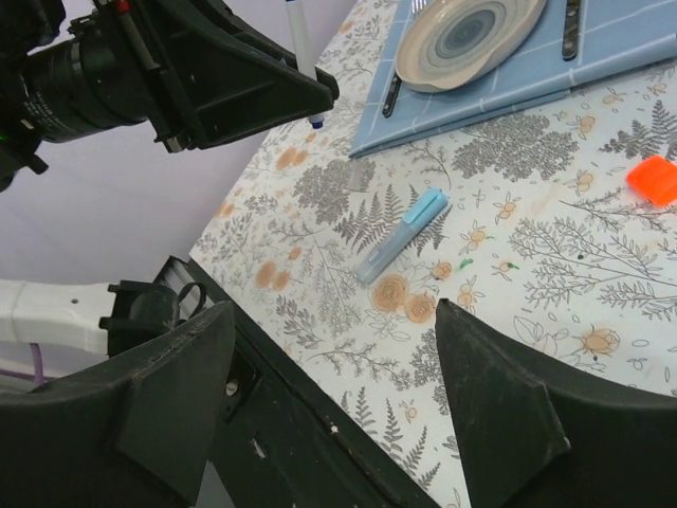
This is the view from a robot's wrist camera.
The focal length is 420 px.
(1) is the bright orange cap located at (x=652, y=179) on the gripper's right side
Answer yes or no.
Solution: yes
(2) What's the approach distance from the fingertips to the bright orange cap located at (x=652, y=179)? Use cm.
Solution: about 14.4 centimeters
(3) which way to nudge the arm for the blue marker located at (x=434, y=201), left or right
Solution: right
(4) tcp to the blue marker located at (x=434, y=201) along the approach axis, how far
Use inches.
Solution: about 8.7 inches
